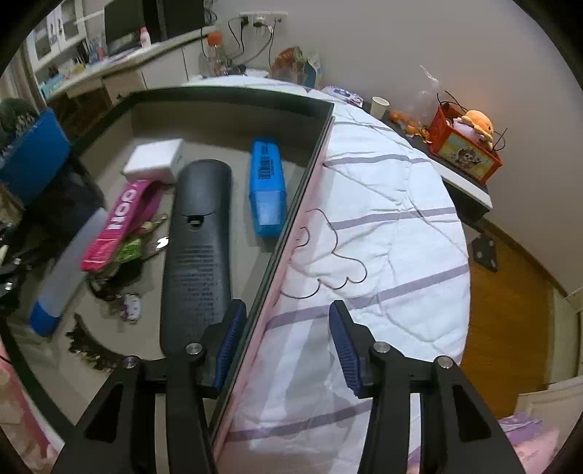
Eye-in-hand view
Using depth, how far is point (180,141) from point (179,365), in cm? 18.6
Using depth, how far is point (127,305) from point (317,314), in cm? 14.2
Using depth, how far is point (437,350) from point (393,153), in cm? 21.5
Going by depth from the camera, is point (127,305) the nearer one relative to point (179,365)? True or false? false
